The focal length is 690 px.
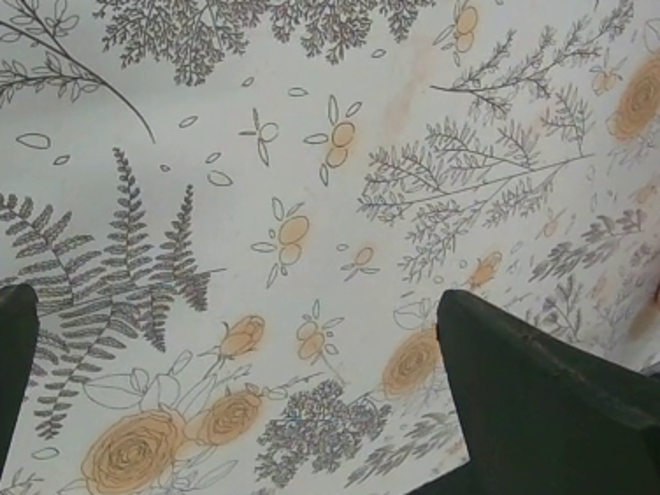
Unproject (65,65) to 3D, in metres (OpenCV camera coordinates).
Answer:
(-0.064, -0.044, 0.158)

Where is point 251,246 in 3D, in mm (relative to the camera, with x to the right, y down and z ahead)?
(-26, 0, 230)

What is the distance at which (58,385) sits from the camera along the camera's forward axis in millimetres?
205

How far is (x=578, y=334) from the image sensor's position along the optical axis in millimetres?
459

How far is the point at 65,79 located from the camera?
0.525ft

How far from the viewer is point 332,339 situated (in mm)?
288

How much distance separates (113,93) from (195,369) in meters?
0.11

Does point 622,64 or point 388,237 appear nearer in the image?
point 388,237

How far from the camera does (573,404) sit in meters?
0.10

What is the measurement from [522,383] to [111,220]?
0.12 m

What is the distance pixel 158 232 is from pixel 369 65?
87 mm

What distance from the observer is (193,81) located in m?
0.18

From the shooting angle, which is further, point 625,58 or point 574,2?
point 625,58

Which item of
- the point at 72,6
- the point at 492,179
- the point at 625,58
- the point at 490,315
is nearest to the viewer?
the point at 490,315

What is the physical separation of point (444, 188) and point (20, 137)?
17.5 cm

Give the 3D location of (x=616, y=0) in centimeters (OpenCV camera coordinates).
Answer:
(11.9, -10.3, 29.8)

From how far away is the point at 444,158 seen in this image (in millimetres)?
276

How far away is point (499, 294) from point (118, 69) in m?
0.25

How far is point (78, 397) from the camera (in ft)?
0.70

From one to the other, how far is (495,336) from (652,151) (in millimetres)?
314

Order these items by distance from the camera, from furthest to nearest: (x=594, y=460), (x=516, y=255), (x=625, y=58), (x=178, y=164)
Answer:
(x=516, y=255), (x=625, y=58), (x=178, y=164), (x=594, y=460)

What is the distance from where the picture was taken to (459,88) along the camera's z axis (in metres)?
0.26

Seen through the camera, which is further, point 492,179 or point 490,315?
point 492,179
